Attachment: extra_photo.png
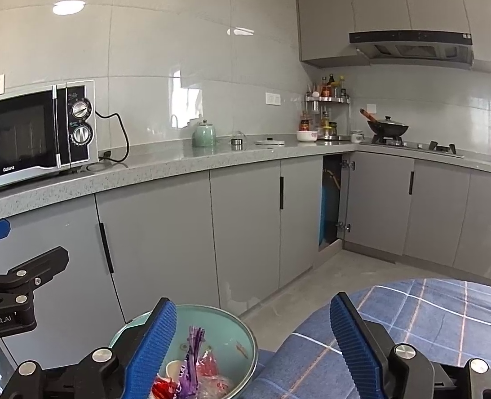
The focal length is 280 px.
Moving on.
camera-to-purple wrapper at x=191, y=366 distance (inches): 14.7
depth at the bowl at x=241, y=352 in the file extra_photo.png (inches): 15.4
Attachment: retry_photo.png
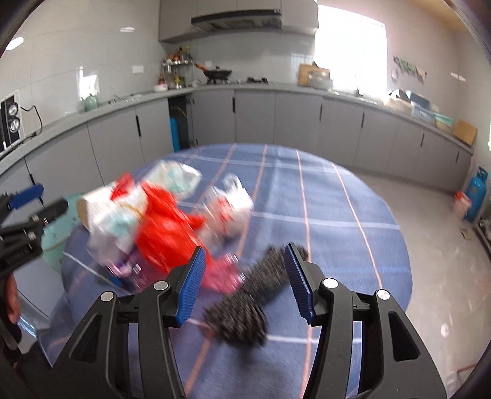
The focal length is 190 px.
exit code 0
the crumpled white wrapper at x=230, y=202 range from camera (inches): 9.3
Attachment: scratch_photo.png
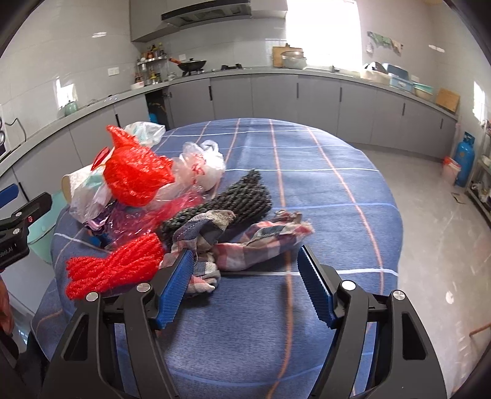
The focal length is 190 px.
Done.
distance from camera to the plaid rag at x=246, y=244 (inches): 5.5
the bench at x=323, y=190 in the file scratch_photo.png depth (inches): 9.1
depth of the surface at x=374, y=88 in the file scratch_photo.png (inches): 50.9
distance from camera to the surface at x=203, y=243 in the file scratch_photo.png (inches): 4.9
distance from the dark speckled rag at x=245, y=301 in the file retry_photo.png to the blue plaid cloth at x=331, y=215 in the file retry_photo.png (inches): 8.3
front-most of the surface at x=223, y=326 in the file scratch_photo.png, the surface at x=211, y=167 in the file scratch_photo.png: surface at x=223, y=326 in the file scratch_photo.png
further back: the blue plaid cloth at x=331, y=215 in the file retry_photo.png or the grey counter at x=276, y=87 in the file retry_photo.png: grey counter
